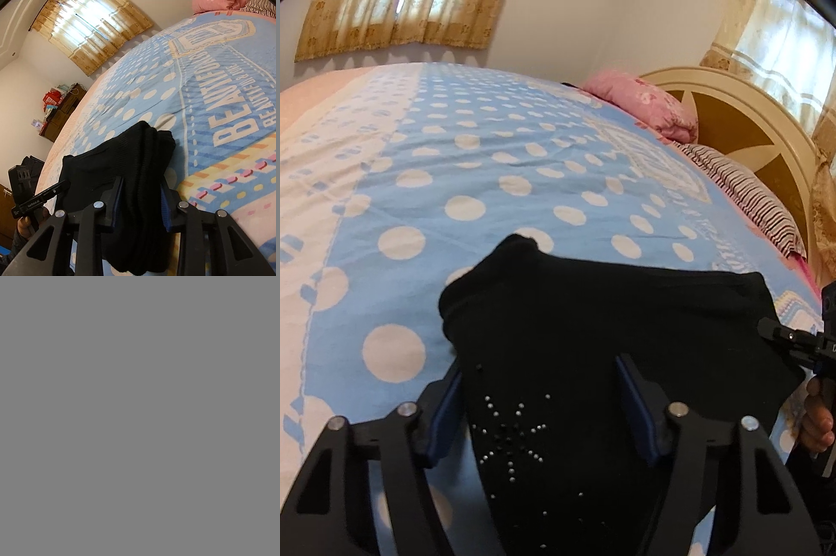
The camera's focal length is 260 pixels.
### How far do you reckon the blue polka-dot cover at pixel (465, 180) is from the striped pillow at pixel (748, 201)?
86.9 cm

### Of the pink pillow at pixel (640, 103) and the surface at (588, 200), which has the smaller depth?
The surface at (588, 200)

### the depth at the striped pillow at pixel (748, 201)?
67.4 cm

